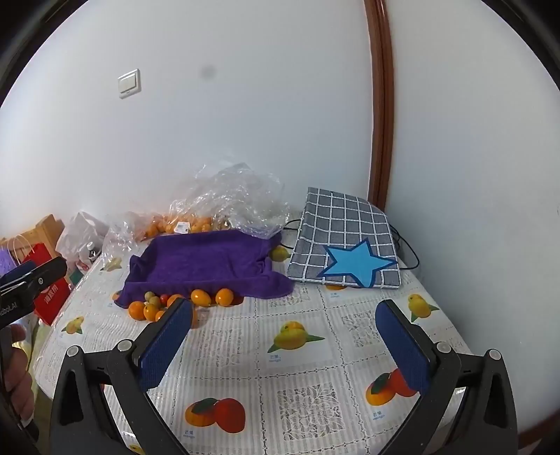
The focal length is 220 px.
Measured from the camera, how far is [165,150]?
1.923ft

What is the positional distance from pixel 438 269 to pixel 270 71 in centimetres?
71.5

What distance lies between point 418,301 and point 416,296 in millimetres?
14

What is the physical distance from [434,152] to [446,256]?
0.26 metres

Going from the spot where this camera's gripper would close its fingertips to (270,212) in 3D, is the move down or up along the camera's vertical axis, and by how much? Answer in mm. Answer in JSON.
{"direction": "up", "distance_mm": 103}

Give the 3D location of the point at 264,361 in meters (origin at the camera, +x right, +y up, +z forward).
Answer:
(-0.029, -0.181, 0.280)

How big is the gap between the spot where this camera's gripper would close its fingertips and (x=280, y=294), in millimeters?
281

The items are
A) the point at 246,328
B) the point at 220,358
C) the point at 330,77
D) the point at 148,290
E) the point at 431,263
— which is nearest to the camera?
the point at 220,358

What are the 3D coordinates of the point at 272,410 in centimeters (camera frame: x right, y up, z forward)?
(-1.6, -22.5, 21.4)

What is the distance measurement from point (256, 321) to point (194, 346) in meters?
0.12

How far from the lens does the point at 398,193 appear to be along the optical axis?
0.61m

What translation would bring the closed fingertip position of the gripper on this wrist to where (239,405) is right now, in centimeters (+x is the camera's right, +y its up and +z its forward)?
(-6.0, -18.7, 9.0)

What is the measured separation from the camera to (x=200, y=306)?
37.3 cm

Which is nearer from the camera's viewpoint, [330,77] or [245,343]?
[245,343]

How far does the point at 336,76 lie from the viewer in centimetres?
51.2

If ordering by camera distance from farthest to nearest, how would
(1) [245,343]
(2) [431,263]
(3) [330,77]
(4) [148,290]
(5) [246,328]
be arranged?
(3) [330,77] > (2) [431,263] > (4) [148,290] > (5) [246,328] > (1) [245,343]

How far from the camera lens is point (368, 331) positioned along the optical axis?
30.6cm

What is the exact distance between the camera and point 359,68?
0.49 m

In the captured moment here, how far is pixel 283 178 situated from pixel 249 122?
0.21 meters

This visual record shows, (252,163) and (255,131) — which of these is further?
(252,163)

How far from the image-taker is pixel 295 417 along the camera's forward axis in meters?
0.21

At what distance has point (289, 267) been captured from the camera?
1.468 feet

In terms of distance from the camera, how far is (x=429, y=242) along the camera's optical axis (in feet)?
1.55

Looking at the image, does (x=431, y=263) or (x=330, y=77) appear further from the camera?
(x=330, y=77)

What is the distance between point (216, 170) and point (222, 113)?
18.8 centimetres

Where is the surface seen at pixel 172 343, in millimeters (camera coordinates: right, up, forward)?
(-50, -47, 78)

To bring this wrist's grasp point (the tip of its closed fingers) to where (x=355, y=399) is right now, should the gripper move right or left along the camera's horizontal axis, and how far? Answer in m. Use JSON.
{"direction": "right", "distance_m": 0.094}
